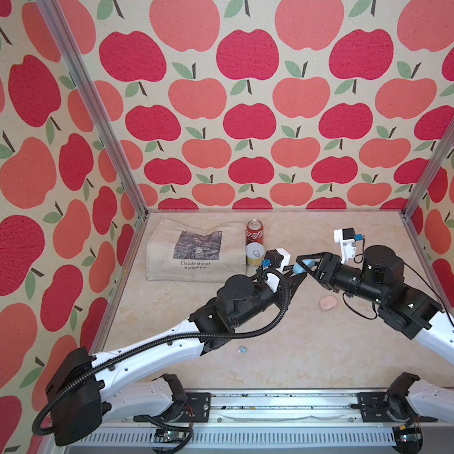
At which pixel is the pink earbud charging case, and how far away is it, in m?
(326, 303), 0.928 m
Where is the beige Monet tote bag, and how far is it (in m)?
(177, 251), 0.993 m
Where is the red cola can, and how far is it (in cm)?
(255, 233), 103.0 cm
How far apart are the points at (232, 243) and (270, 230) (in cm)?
19.7
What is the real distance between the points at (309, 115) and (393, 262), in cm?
67.4
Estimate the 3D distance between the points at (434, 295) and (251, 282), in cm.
78.0
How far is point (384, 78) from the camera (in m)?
0.880
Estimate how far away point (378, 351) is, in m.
0.852
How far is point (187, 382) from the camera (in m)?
0.800
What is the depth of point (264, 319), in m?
0.917
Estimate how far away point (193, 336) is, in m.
0.511
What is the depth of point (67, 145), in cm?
80.3
